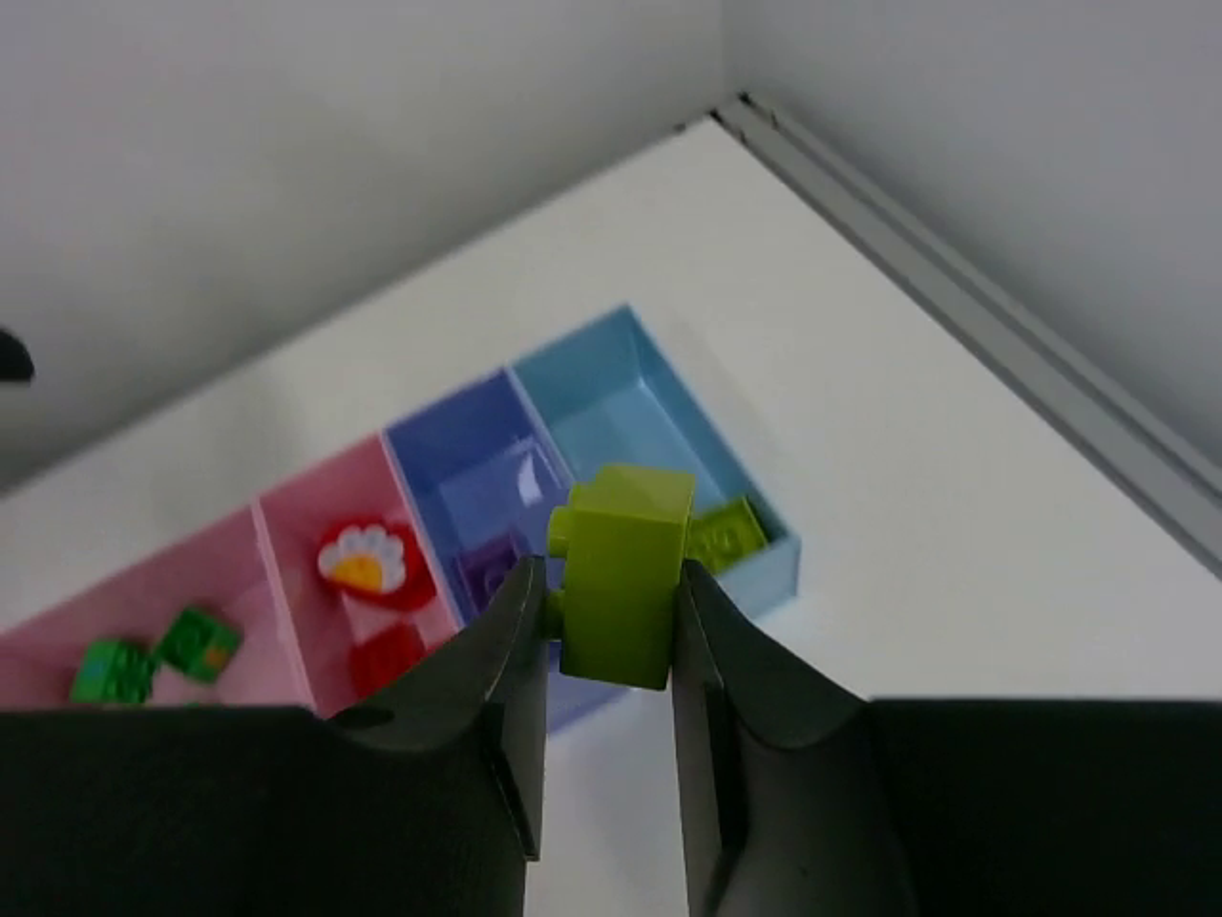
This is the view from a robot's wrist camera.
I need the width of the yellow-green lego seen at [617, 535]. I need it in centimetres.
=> 1.9
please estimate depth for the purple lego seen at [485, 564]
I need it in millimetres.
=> 375
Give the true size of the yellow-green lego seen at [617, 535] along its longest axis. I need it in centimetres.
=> 4.0
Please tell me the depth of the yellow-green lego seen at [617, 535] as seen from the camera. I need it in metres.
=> 0.124
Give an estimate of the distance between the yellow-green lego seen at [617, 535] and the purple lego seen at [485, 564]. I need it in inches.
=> 10.4
